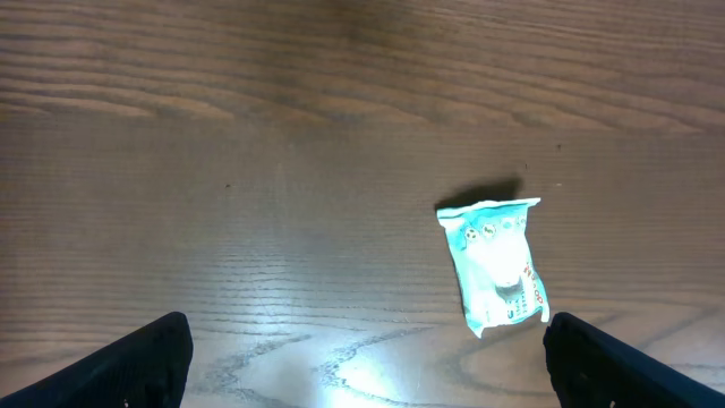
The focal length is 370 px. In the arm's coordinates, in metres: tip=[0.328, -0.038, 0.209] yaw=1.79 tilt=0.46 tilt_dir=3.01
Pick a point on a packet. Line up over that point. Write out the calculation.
Packet: at (502, 287)
Where the gripper would land: (319, 237)
Offset right in the image: about 0.158 m
Offset up in the image: about -0.042 m
Image right, in the arm's axes = (cos(yaw), sin(yaw)) = (cos(1.79), sin(1.79)) = (-0.217, 0.976)
Image up, in the arm's axes = (-sin(yaw), cos(yaw)) = (-0.976, -0.217)
Move = offset right * image right + offset up * image up = 0.158 * (-0.217, 0.976) + (-0.042) * (-0.976, -0.217) = (0.007, 0.163) m
New position = tip + move = (0.328, -0.038) + (0.007, 0.163) = (0.335, 0.125) m
Length of the move = sqrt(0.007^2 + 0.163^2) = 0.163 m
Lined up to begin with (within 0.02 m)? 0.163 >= 0.02, so no
